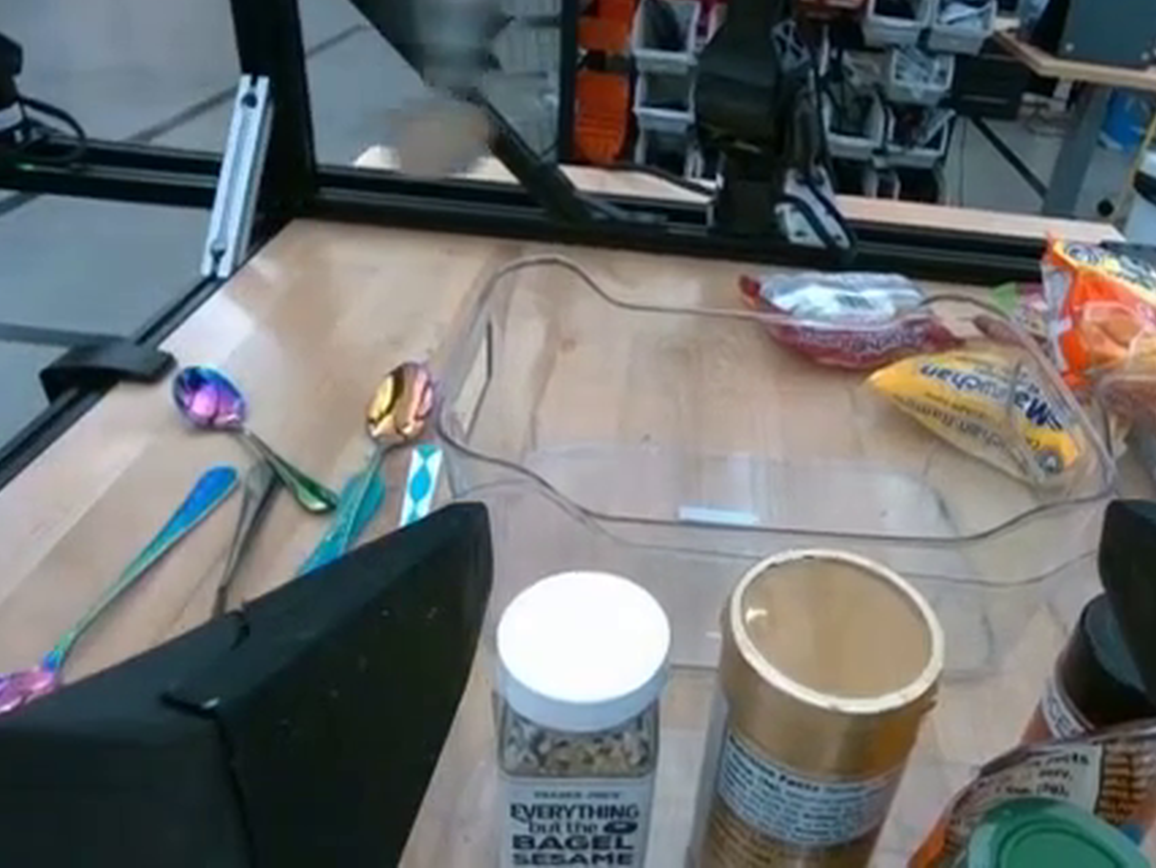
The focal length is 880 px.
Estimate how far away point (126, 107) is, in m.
2.850
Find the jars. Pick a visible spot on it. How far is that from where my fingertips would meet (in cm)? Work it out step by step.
Where the fingertips would meet: pixel (796, 532), depth ≈ 10.9 cm
Jars: pixel (772, 690), depth ≈ 20.4 cm
Forward = object depth − fingertip depth = 20.4 − 10.9 = 9.5 cm
Right of the fingertips ≈ 0.4 cm
Down from the fingertips ≈ 5.3 cm
Straight-line distance = √(forward² + right² + down²) = √(9.5² + 0.4² + 5.3²) = 10.9 cm
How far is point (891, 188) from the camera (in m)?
2.355
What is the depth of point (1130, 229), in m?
2.115
